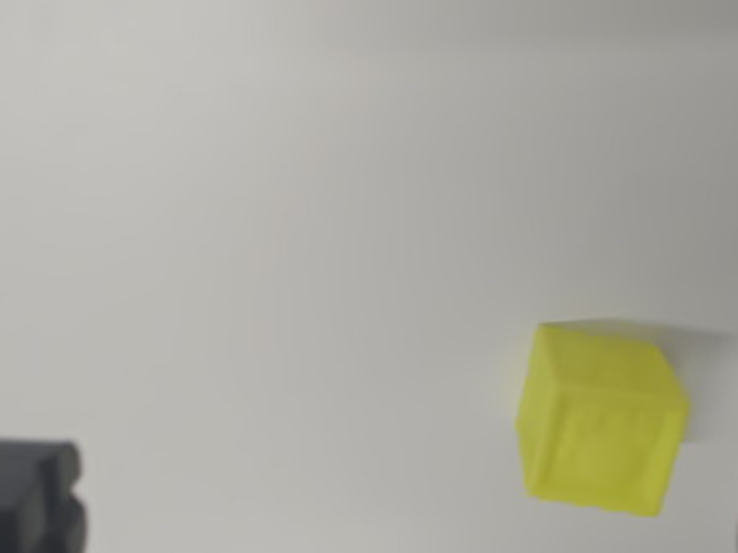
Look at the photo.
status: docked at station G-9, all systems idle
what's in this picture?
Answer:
a yellow cube sits on a plain light grey surface, with a dark gripper part poking in at the lower left.
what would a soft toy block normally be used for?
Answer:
playing and stacking
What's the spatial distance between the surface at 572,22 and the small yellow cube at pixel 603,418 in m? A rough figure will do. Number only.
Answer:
0.16
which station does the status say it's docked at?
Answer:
it's docked at station G-9.
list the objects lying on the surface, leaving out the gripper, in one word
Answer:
cube
